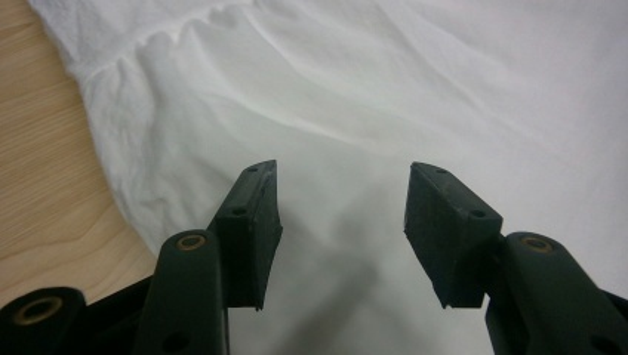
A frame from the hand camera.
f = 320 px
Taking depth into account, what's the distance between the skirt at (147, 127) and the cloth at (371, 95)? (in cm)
13.0 cm

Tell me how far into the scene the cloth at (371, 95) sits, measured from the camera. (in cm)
19.7 cm

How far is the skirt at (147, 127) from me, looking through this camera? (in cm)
17.6 cm

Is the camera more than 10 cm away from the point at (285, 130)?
yes

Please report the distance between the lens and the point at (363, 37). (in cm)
21.8 cm

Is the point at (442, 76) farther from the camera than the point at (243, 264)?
yes

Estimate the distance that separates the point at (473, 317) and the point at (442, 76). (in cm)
14.5 cm

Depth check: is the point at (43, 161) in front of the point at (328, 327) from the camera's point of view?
no

